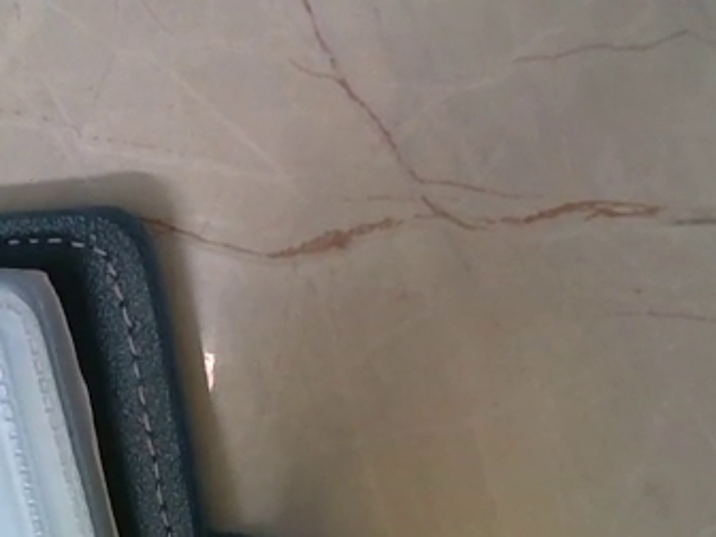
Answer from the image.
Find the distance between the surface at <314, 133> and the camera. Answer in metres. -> around 0.078 metres
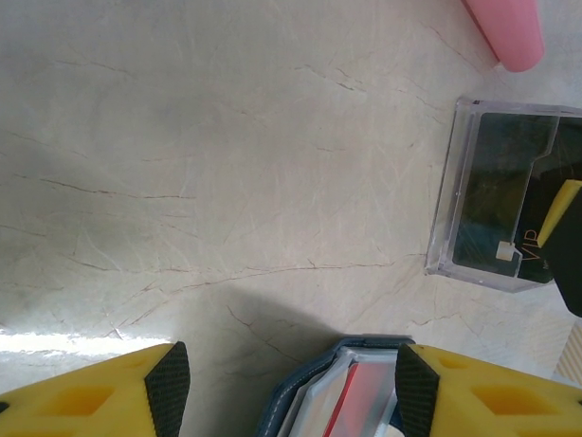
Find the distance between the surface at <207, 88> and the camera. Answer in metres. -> around 0.120 metres
